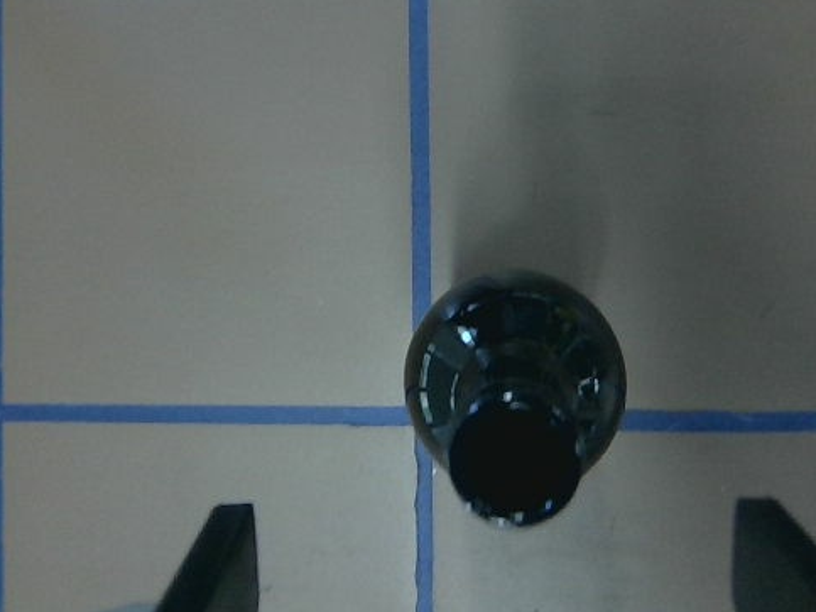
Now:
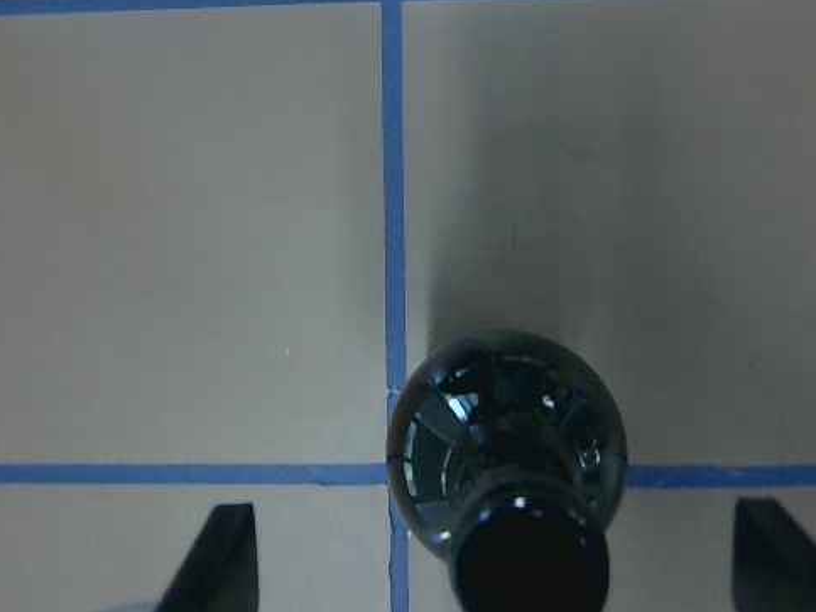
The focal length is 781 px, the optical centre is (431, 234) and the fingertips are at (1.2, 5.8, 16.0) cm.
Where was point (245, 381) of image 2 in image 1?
[282, 329]
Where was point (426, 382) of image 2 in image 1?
[440, 317]
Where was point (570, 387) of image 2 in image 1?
[574, 323]
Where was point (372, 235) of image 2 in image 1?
[399, 191]
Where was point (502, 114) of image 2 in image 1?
[525, 72]
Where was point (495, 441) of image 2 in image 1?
[498, 363]
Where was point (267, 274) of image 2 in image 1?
[301, 228]
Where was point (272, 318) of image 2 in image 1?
[306, 270]
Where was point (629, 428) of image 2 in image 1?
[635, 368]
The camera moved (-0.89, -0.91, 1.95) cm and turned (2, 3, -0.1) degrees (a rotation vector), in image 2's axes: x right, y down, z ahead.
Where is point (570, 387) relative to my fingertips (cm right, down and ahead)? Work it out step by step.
Same point in image 1: (574, 323)
Lens distortion: small
Without the rotation = (574, 323) rotated by (-2, -3, 0.1) degrees = (532, 350)
Parallax in x = 532 - 570 = -38 px
Pixels from centre = 532 - 431 = 101 px
Depth = (focal length * move right - pixels from centre * move ahead) / parallax = (781 * (-0.89) - 101 * 1.95) / (-38) = (-695.09 - 196.95) / (-38) = -892.04 / (-38) = 23.5 cm
Right of the camera = (x - centre x) * depth / focal length = (570 - 431) * 23.5 / 781 = 4.2 cm
Down from the camera = (y - centre y) * depth / focal length = (387 - 234) * 23.5 / 781 = 4.6 cm
From the fingertips = (right, down, depth) - fingertips = (4.2, 4.6, 23.5) - (1.2, 5.8, 16.0) = (3.0, -1.2, 7.5) cm
Between the fingers? no
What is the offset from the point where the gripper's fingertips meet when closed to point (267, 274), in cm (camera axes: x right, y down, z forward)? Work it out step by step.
Same point in image 1: (301, 228)
Lens distortion: small
Without the rotation = (301, 228) rotated by (-2, -3, 0.1) degrees = (258, 255)
Parallax in y = 255 - 274 = -19 px
Pixels from centre = 255 - 234 = 21 px
Depth = (focal length * move down - pixels from centre * move ahead) / parallax = (781 * (-0.91) - 21 * 1.95) / (-19) = (-710.71 - 40.95) / (-19) = -751.66 / (-19) = 39.6 cm
Right of the camera = (x - centre x) * depth / focal length = (267 - 431) * 39.6 / 781 = -8.3 cm
Down from the camera = (y - centre y) * depth / focal length = (274 - 234) * 39.6 / 781 = 2.0 cm
From the fingertips = (right, down, depth) - fingertips = (-8.3, 2.0, 39.6) - (1.2, 5.8, 16.0) = (-9.5, -3.8, 23.6) cm
Between the fingers? no
